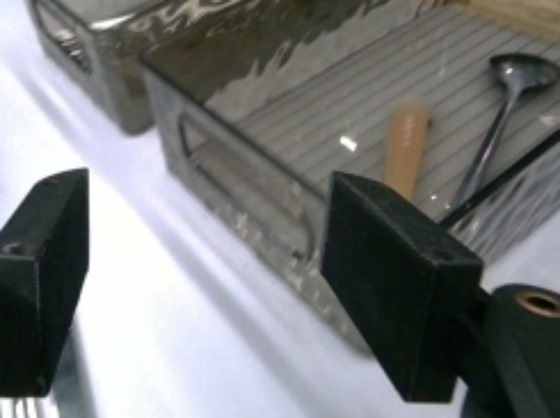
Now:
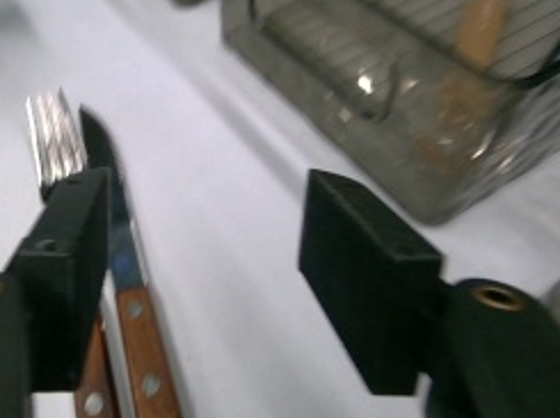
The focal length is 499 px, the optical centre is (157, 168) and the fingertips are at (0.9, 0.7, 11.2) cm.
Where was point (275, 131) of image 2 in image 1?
[220, 263]
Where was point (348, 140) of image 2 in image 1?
[288, 273]
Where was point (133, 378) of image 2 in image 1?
out of view
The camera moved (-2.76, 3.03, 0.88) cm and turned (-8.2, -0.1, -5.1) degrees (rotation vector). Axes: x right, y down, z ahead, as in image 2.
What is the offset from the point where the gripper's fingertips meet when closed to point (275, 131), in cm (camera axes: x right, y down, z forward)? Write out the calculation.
Same point in image 1: (220, 263)
Lens distortion: small
Corrected for the turn = (220, 263) rotated by (8.2, 0.1, 5.1) degrees = (214, 196)
Parallax in y = 196 - 131 = 65 px
Pixels from centre = 196 - 168 = 28 px
Depth = (focal length · move down - pixels from centre · move ahead) / parallax = (499 · 3.03 - 28 · 0.88) / 65 = (1511.97 - 24.64) / 65 = 1487.33 / 65 = 22.9 cm
Right of the camera = (x - centre x) · depth / focal length = (275 - 157) · 22.9 / 499 = 5.4 cm
Down from the camera = (y - centre y) · depth / focal length = (131 - 168) · 22.9 / 499 = -1.7 cm
From the fingertips = (right, down, depth) - fingertips = (5.4, -1.7, 22.9) - (0.9, 0.7, 11.2) = (4.5, -2.4, 11.7) cm
Would the fingertips close on that exact spot? no
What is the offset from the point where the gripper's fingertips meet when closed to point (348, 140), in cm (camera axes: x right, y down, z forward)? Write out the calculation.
Same point in image 1: (288, 273)
Lens distortion: small
Corrected for the turn = (288, 273) rotated by (8.2, 0.1, 5.1) degrees = (280, 211)
Parallax in y = 211 - 140 = 71 px
Pixels from centre = 211 - 168 = 43 px
Depth = (focal length · move down - pixels from centre · move ahead) / parallax = (499 · 3.03 - 43 · 0.88) / 71 = (1511.97 - 37.84) / 71 = 1474.13 / 71 = 20.8 cm
Right of the camera = (x - centre x) · depth / focal length = (348 - 157) · 20.8 / 499 = 8.0 cm
Down from the camera = (y - centre y) · depth / focal length = (140 - 168) · 20.8 / 499 = -1.2 cm
From the fingertips = (right, down, depth) - fingertips = (8.0, -1.2, 20.8) - (0.9, 0.7, 11.2) = (7.1, -1.9, 9.6) cm
Would the fingertips close on that exact spot? no
